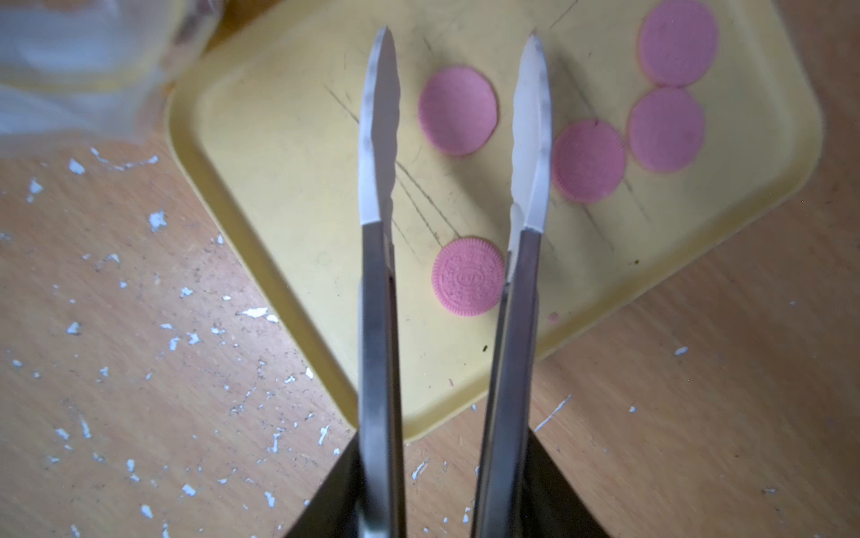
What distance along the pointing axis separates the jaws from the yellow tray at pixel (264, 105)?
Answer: Still 119 mm.
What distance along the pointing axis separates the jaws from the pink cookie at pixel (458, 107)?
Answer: Still 121 mm.
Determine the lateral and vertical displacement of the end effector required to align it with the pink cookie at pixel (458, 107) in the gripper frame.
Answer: It's 11 mm right and 87 mm up.
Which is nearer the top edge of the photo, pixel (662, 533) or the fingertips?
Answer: The fingertips are nearer the top of the photo than pixel (662, 533).
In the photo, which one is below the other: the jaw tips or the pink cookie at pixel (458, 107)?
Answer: In the photo, the jaw tips are below the pink cookie at pixel (458, 107).
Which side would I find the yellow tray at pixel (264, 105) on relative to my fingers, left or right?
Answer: Looks like left.
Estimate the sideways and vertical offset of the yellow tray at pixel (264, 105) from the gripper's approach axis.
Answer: Go 95 mm left and 88 mm up.
